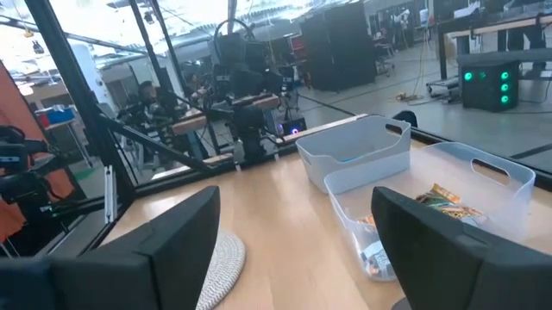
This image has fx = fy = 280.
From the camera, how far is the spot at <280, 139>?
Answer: Approx. 816 mm.
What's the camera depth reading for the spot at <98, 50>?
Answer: Approx. 3753 mm.
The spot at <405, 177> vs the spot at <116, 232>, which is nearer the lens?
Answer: The spot at <405, 177>.
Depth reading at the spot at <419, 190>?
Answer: Approx. 446 mm.
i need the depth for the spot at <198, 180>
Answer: Approx. 757 mm.
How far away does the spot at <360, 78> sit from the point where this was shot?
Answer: Approx. 4901 mm.
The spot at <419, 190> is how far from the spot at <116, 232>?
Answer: Approx. 596 mm.
